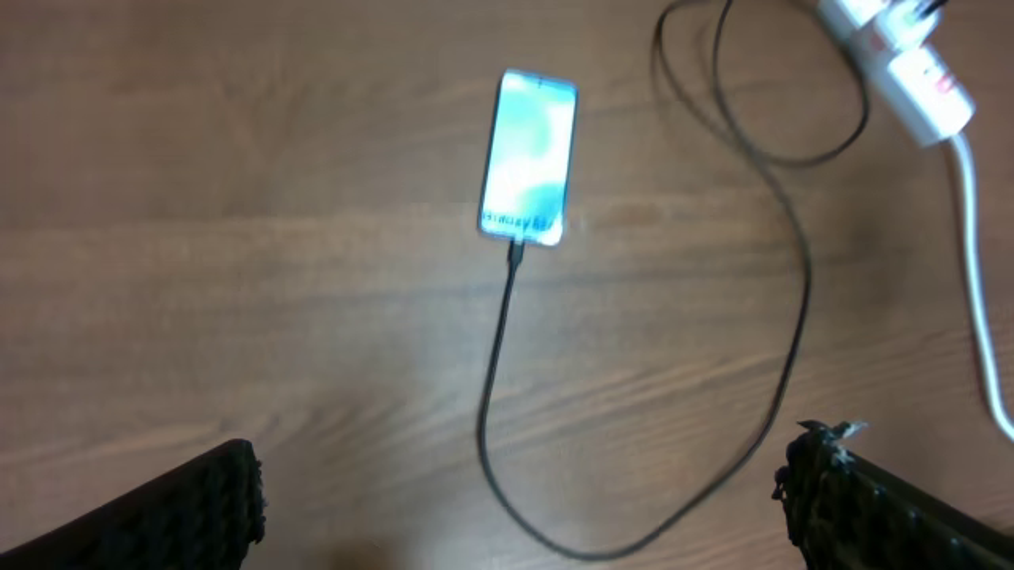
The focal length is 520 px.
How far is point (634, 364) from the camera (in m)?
0.465
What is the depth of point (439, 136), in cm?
46.9
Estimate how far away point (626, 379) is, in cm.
46.2
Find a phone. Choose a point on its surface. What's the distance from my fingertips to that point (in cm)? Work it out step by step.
Where the fingertips would meet: pixel (503, 467), depth ~ 9.5 cm
Phone: pixel (523, 206), depth ~ 46.3 cm
Ahead = object depth - fingertip depth = 46.3 - 9.5 = 36.8 cm
Right of the fingertips ~ 1.5 cm
Down from the fingertips ~ -10.5 cm
Distance = sqrt(ahead**2 + right**2 + down**2) = sqrt(36.8**2 + 1.5**2 + (-10.5)**2) = 38.3 cm
